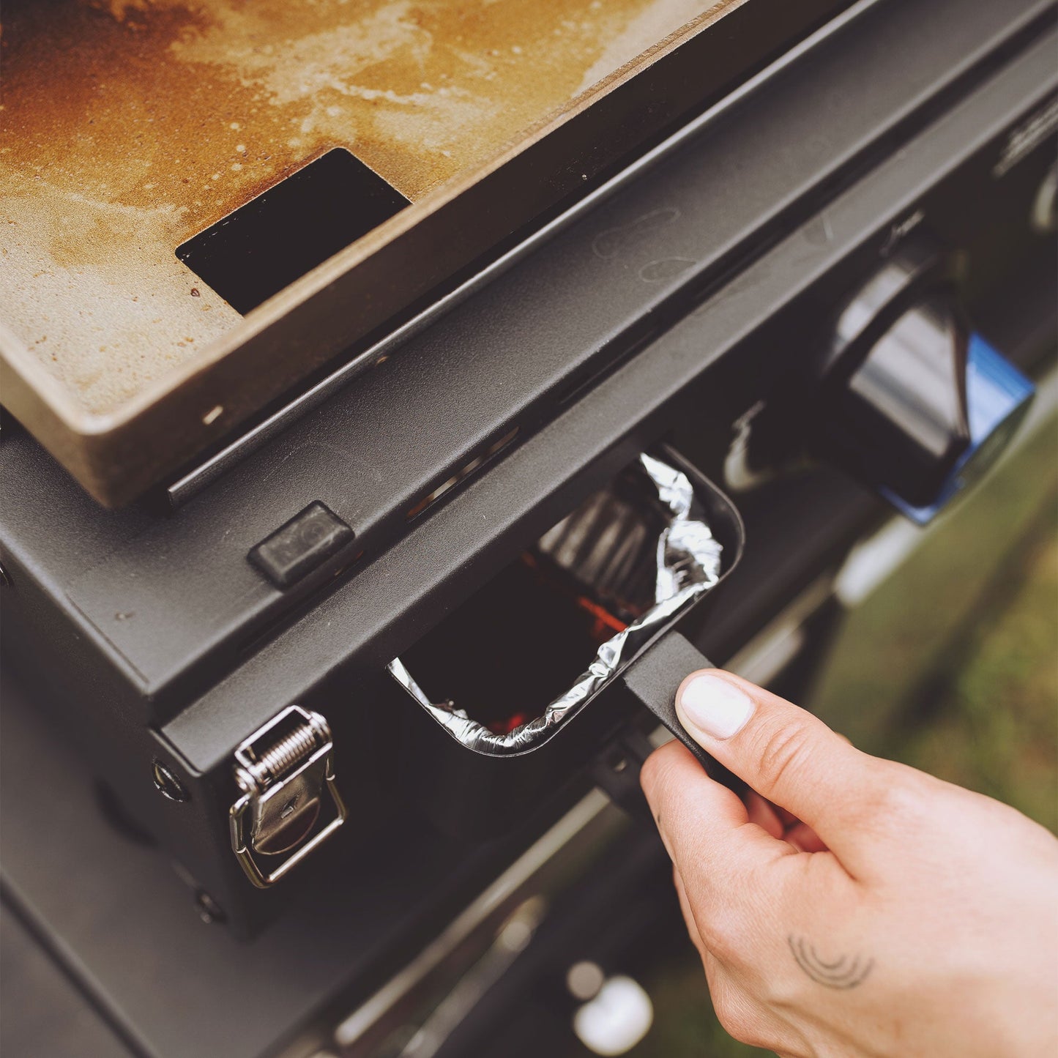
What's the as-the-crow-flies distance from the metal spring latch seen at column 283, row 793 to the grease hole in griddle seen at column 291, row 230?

approx. 0.161 m

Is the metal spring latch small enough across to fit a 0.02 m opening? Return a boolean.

false

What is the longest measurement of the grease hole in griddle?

approx. 0.060 m

